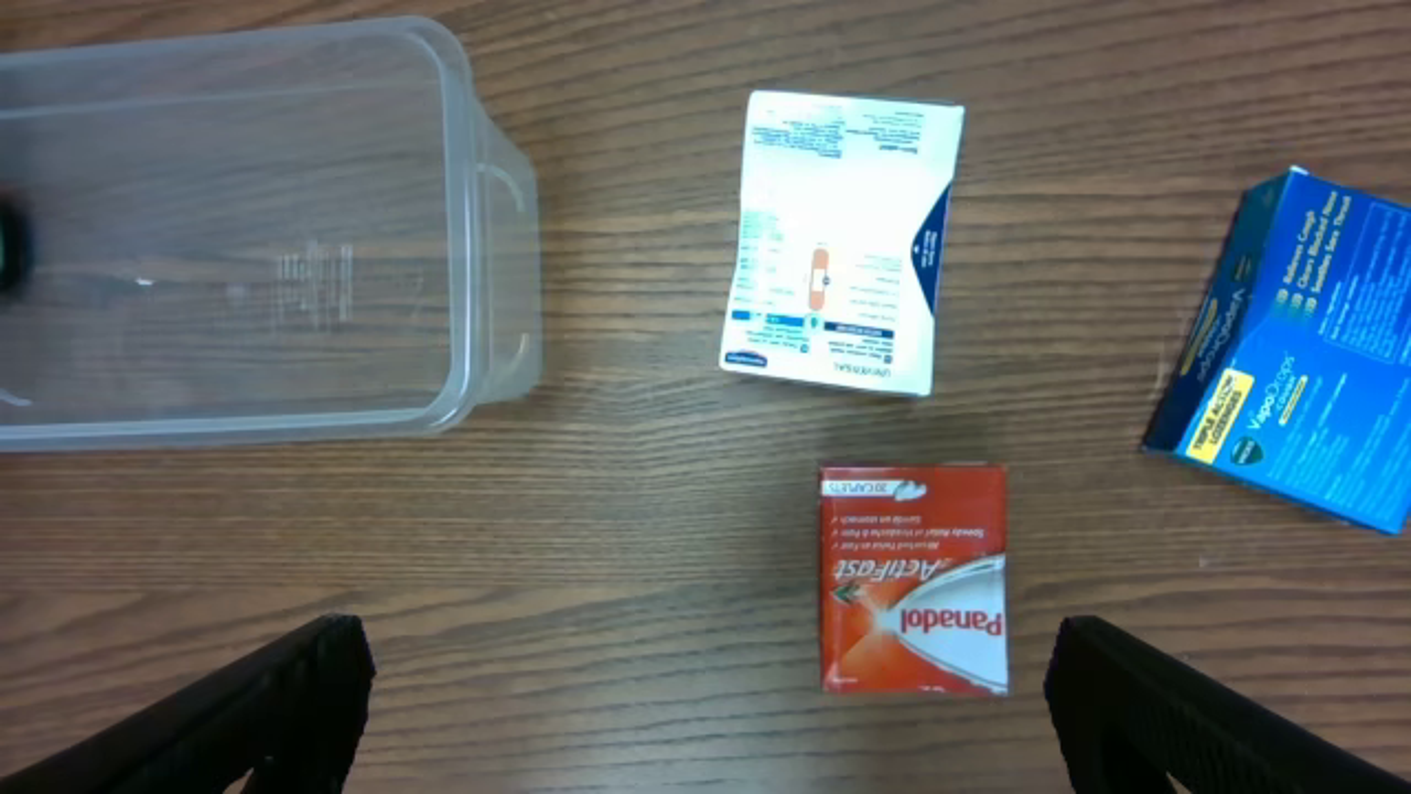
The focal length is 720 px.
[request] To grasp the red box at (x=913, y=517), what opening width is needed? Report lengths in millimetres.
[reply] Something like 68 millimetres.
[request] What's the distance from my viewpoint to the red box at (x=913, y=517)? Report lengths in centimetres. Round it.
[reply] It's roughly 27 centimetres from the lens.
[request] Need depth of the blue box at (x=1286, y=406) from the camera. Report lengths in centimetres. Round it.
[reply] It's roughly 26 centimetres from the lens.
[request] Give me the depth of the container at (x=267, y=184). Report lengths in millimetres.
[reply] The container at (x=267, y=184) sits about 338 millimetres away.
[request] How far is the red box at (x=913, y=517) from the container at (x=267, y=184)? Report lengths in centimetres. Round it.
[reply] 33 centimetres or so.
